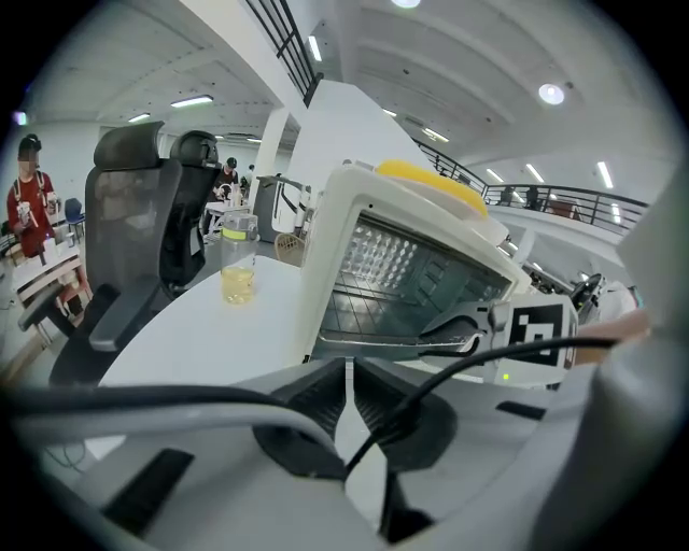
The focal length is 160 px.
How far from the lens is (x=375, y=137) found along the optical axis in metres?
2.709

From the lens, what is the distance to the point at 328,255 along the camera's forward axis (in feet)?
0.424

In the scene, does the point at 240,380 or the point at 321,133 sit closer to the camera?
the point at 240,380

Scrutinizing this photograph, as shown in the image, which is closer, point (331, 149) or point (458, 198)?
point (458, 198)

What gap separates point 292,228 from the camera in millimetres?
2661

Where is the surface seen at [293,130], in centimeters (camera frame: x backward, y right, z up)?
(-288.1, -123.7, 336.1)

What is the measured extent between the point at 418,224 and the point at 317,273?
99 mm

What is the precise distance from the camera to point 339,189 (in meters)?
0.106

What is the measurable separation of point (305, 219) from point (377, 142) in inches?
86.96

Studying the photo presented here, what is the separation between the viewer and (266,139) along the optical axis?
83.01 inches

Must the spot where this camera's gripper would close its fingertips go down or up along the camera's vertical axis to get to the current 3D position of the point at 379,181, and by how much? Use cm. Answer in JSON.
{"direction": "up", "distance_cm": 12.3}

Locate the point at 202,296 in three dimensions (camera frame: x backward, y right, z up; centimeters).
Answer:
(-27.0, -29.9, -4.2)

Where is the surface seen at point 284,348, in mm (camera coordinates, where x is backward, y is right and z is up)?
(-243, -102, -118)

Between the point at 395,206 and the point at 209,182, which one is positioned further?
the point at 209,182

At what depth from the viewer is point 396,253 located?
430 millimetres

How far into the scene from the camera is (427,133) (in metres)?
3.803

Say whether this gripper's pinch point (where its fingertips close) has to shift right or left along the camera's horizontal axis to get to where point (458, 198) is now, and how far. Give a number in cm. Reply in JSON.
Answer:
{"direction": "right", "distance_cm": 10.5}

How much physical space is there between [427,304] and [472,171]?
6440 mm

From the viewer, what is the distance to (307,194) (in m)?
2.983

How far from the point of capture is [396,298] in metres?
0.488

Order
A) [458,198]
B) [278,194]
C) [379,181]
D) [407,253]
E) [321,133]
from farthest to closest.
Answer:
[321,133] → [278,194] → [407,253] → [458,198] → [379,181]

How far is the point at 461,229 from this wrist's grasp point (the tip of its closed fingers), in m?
0.147

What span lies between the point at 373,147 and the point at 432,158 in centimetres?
262.5

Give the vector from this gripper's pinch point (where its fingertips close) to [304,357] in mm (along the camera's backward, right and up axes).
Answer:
(-87, -65, -55)

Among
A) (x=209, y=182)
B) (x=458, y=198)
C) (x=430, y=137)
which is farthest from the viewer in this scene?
(x=430, y=137)

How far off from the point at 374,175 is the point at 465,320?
21.4cm

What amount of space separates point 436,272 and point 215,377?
1.663 feet
